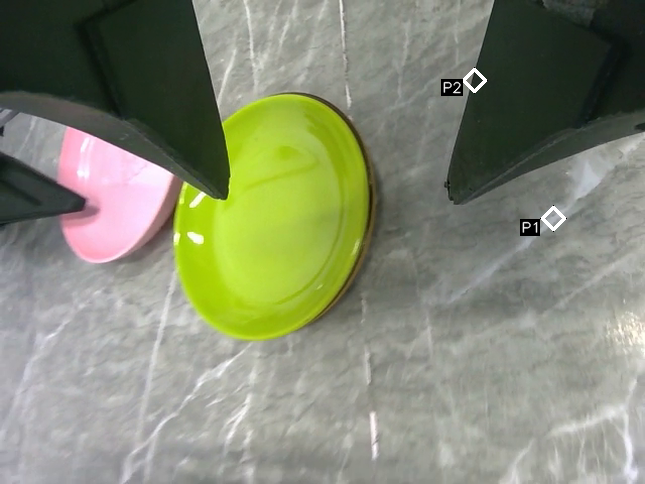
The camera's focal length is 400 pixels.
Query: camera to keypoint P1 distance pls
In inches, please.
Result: 6.8 inches
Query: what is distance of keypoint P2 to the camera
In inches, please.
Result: 4.9 inches
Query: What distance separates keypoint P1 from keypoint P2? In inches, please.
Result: 3.3 inches
